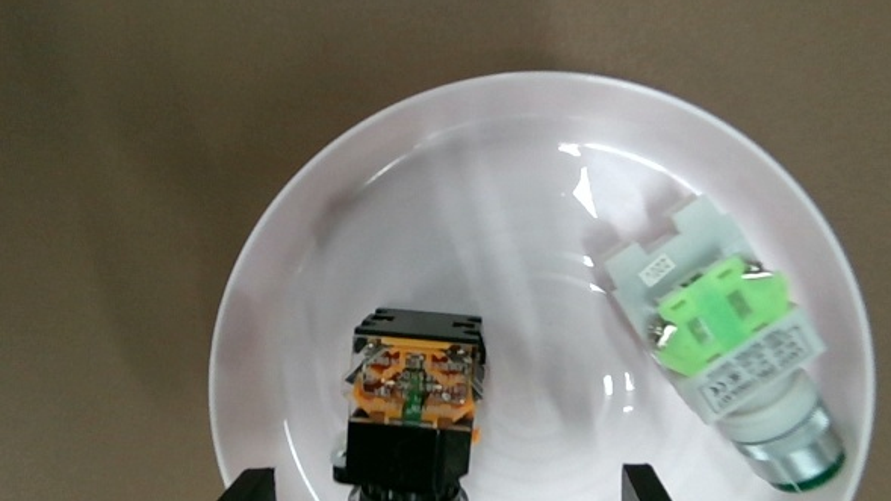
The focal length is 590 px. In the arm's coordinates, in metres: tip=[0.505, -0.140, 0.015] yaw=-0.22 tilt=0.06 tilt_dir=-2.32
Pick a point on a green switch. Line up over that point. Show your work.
Green switch: at (726, 336)
Spot straight below the gripper: (449, 475)
Gap right in the picture ≈ 0.070 m
Gap up in the picture ≈ 0.042 m
Picture right, in the arm's axes = (cos(yaw), sin(yaw)) = (cos(-0.22), sin(-0.22)) = (0.976, -0.218)
Picture up, in the arm's axes = (-sin(yaw), cos(yaw)) = (0.218, 0.976)
Move = gap right × picture right + gap up × picture up = 0.070 × (0.976, -0.218) + 0.042 × (0.218, 0.976) = (0.077, 0.026) m
New position = tip + move = (0.505, -0.140) + (0.077, 0.026) = (0.582, -0.114) m
Distance to move = √(0.077² + 0.026²) = 0.081 m
Lined up already (within 0.02 m)? 0.081 ≥ 0.02, so no
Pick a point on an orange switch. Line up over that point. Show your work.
Orange switch: at (409, 427)
Spot straight below the gripper: (449, 475)
Gap right in the picture ≈ -0.009 m
Gap up in the picture ≈ 0.019 m
Picture right, in the arm's axes = (cos(yaw), sin(yaw)) = (cos(-0.22), sin(-0.22)) = (0.976, -0.218)
Picture up, in the arm's axes = (-sin(yaw), cos(yaw)) = (0.218, 0.976)
Move = gap right × picture right + gap up × picture up = -0.009 × (0.976, -0.218) + 0.019 × (0.218, 0.976) = (-0.005, 0.021) m
New position = tip + move = (0.505, -0.140) + (-0.005, 0.021) = (0.500, -0.119) m
Distance to move = √((-0.005)² + 0.021²) = 0.022 m
Lined up already (within 0.02 m)? 0.022 ≥ 0.02, so no
